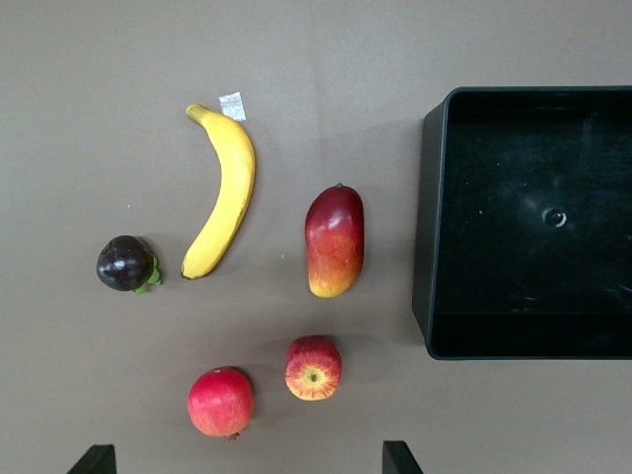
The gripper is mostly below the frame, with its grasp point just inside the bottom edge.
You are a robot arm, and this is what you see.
the dark purple fruit @ [126, 266] observed depth: 19.2 inches
forward reach from the fingertips to the banana @ [232, 143]: 12.6 inches
range to the apple @ [314, 359] from gripper tips: 13.1 inches
the dark purple fruit @ [126, 266] horizontal offset from tool tip: left by 6.2 inches
Fingers up or down in cam image for the banana @ [232, 143]: up
the banana @ [232, 143] offset from gripper (L/R): left by 1.6 inches
